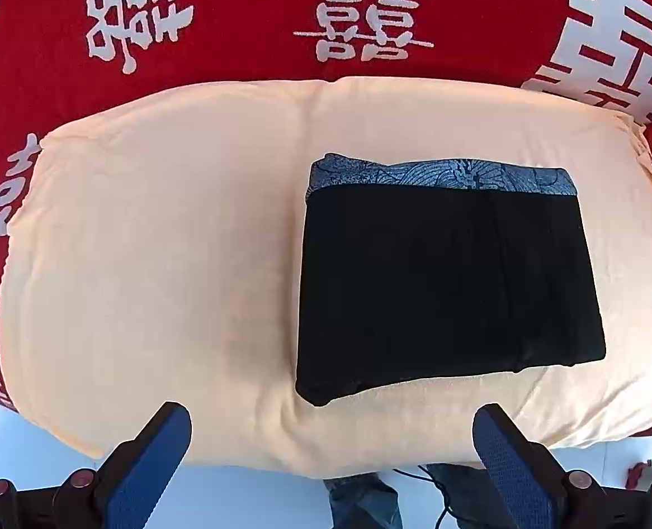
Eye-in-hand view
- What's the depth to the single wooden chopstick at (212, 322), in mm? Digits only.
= not in view
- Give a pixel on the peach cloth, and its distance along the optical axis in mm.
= (150, 261), 361mm
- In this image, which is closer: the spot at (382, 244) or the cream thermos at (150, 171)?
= not in the image
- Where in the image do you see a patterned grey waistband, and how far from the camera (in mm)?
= (440, 177), 296mm
